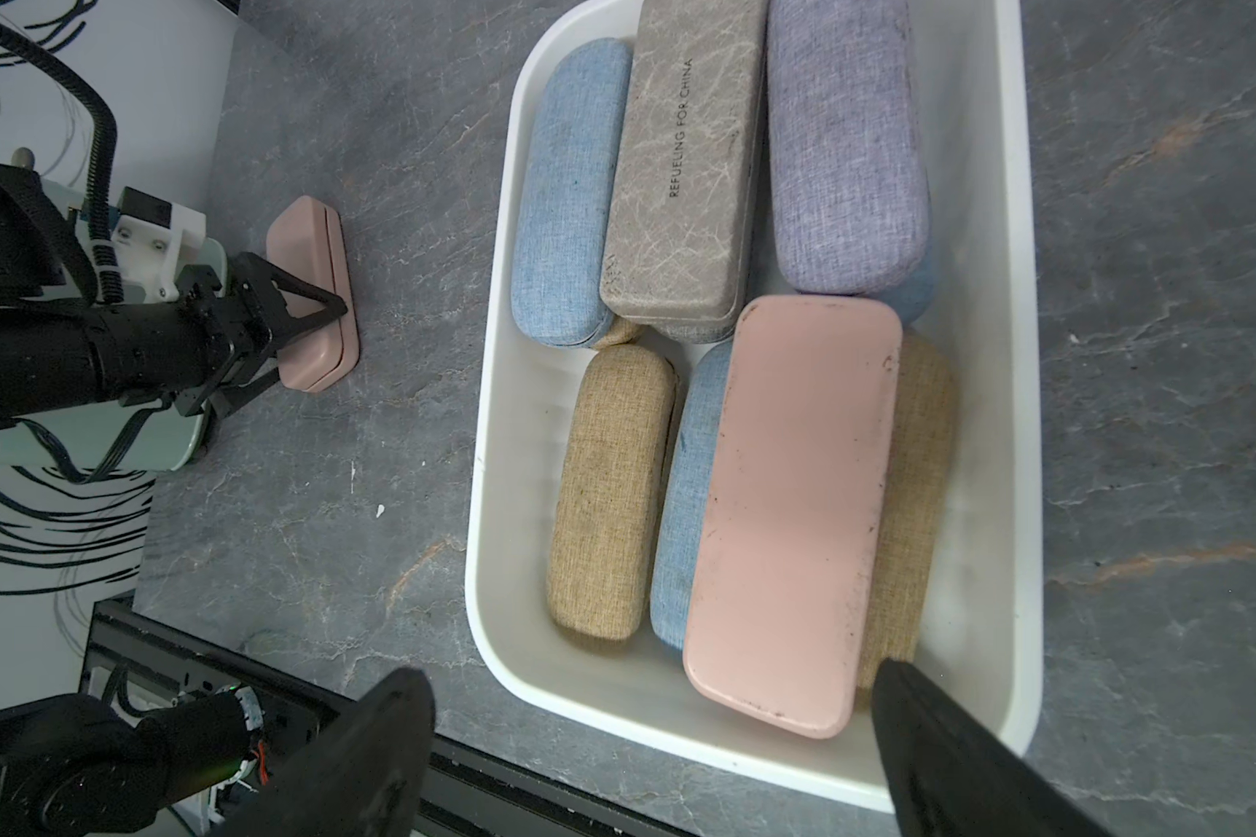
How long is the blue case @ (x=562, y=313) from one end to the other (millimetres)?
156mm
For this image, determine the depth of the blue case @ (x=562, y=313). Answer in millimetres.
254mm
